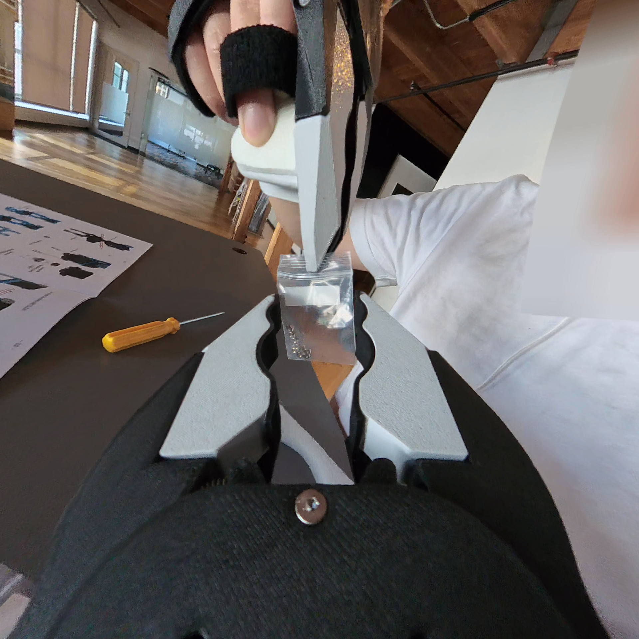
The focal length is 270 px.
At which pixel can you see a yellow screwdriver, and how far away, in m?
(139, 334), 0.245 m

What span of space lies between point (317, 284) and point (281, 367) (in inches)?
8.11

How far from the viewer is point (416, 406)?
7.3cm

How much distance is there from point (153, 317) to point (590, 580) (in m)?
0.390

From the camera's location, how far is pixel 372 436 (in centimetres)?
6.9

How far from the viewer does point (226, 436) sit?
0.218 feet

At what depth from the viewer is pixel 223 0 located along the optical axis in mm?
125

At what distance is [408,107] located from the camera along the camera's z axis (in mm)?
4422

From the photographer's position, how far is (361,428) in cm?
7.1

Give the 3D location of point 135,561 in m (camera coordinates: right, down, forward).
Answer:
(-0.030, 0.040, 0.044)

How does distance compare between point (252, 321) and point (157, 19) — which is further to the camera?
point (157, 19)

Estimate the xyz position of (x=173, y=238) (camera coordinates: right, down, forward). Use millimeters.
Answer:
(-286, -160, 526)

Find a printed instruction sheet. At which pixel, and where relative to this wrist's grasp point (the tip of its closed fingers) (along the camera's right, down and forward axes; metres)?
(51,262), offset (-0.292, -0.048, 0.140)

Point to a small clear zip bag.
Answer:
[316,321]

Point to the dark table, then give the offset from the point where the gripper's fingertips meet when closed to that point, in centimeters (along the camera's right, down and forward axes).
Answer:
(155,294), offset (-20.4, -1.8, 18.3)

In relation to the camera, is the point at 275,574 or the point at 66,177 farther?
the point at 66,177

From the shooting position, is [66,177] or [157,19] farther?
[157,19]

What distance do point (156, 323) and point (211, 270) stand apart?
0.231 meters

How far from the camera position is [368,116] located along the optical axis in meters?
0.168

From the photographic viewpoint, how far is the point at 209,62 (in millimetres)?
138

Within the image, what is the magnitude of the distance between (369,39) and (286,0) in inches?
1.96
